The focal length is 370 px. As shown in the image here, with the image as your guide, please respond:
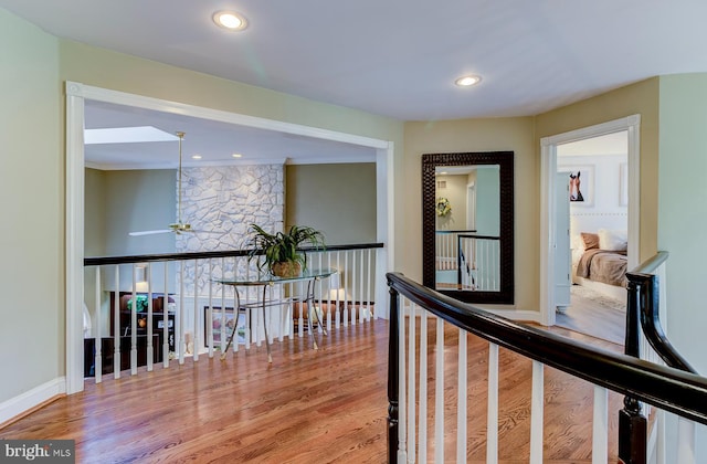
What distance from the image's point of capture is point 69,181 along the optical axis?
2.36 meters

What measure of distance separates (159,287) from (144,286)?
0.28 metres

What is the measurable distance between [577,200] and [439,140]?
13.0ft

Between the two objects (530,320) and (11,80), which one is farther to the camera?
(530,320)

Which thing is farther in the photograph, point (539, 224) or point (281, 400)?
point (539, 224)

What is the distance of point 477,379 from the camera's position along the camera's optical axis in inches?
103

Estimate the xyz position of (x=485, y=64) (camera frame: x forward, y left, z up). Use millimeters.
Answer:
(2703, -967, 1226)

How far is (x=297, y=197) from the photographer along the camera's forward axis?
687cm

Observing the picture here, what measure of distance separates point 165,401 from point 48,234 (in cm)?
126

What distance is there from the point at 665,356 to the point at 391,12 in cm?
212

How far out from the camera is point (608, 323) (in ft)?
13.6

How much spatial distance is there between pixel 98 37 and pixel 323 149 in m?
3.71

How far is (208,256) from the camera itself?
3098mm

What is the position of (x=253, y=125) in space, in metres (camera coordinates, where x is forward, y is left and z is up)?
(3.18, 0.86, 0.92)

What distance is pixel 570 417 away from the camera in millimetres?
2154

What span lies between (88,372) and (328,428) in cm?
487

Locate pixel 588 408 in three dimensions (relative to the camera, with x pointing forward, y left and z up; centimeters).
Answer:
(224, -143, -107)

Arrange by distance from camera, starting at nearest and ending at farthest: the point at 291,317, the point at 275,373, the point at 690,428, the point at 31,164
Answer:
the point at 690,428 < the point at 31,164 < the point at 275,373 < the point at 291,317

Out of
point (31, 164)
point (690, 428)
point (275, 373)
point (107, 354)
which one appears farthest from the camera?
point (107, 354)

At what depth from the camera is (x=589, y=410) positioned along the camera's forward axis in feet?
7.26

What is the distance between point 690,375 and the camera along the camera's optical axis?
0.58 metres

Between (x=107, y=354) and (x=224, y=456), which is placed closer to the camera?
(x=224, y=456)

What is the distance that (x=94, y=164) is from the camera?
276 inches
